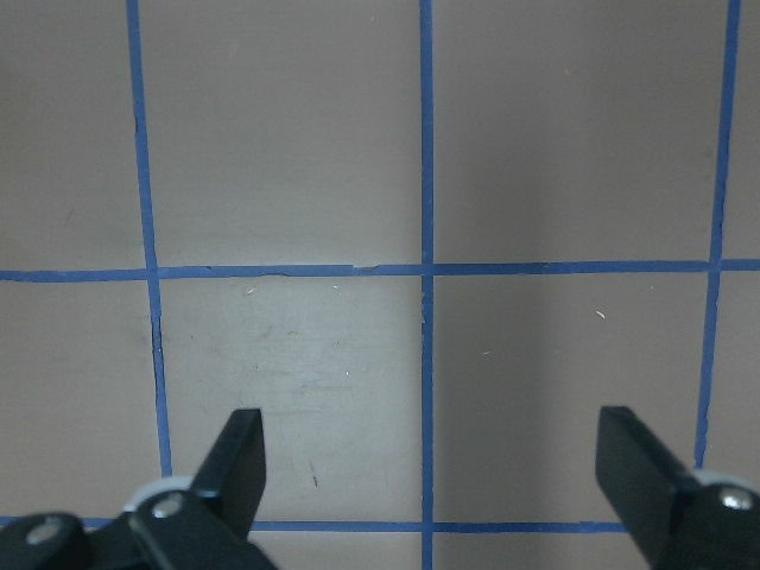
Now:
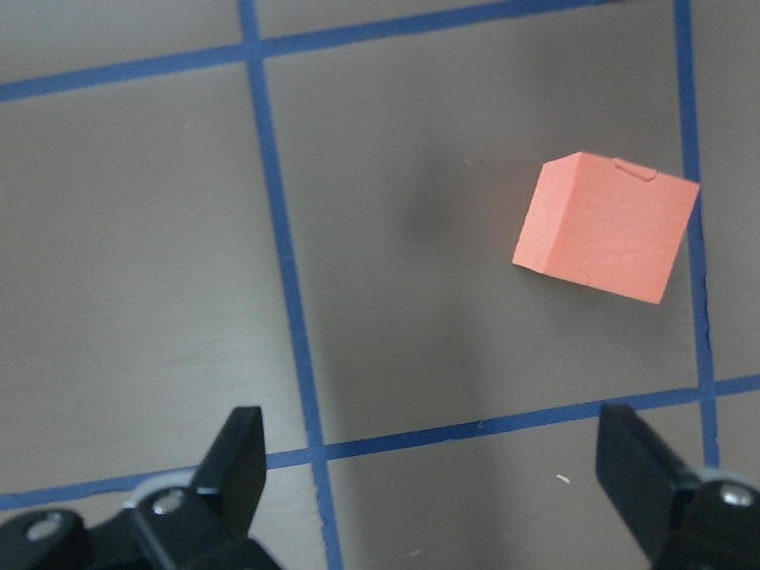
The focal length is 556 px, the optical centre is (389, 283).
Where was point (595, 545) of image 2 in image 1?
[615, 368]
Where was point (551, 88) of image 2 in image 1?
[637, 26]
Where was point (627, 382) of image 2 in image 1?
[658, 250]
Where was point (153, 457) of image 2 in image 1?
[311, 255]
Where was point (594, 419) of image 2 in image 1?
[628, 274]
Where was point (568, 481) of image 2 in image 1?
[604, 317]
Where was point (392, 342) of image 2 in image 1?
[494, 195]
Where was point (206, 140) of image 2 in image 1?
[388, 30]
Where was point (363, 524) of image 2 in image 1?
[451, 326]
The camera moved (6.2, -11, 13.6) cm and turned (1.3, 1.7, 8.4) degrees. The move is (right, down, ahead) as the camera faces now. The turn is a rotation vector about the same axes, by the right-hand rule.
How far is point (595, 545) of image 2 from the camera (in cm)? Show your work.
Same point in image 1: (615, 368)
Lens distortion: small
Without the rotation = (615, 368) rotated by (-1.3, -1.7, -8.4) degrees = (607, 347)
Shift in y = 347 − 545 = -198 px
Pixels from centre = 347 − 283 = 64 px
Depth = (focal length × move down − pixels from centre × move ahead) ÷ shift = (556 × (-11) − 64 × 13.6) ÷ (-198) = (-6116 − 870.4) ÷ (-198) = -6986.4 ÷ (-198) = 35.3 cm
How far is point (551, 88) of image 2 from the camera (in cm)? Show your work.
Same point in image 1: (637, 26)
Lens distortion: small
Without the rotation = (637, 26) rotated by (-1.3, -1.7, -8.4) degrees = (577, 13)
Shift in y = 13 − 88 = -75 px
Pixels from centre = 13 − 283 = -270 px
Depth = (focal length × move down − pixels from centre × move ahead) ÷ shift = (556 × (-11) − (-270) × 13.6) ÷ (-75) = (-6116 − (-3672)) ÷ (-75) = -2444 ÷ (-75) = 32.6 cm
